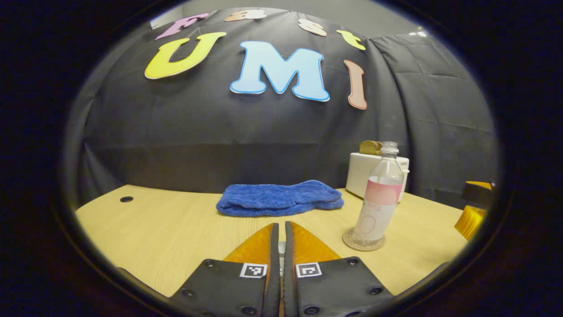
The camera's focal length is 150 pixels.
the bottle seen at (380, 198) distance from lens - 6.9 in
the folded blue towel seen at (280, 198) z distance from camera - 15.3 in
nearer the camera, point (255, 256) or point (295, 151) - Point (255, 256)
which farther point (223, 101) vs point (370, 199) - Point (223, 101)
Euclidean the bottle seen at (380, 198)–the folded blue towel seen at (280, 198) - 10.6 in
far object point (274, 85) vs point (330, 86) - Point (330, 86)
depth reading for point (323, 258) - 2.7 in
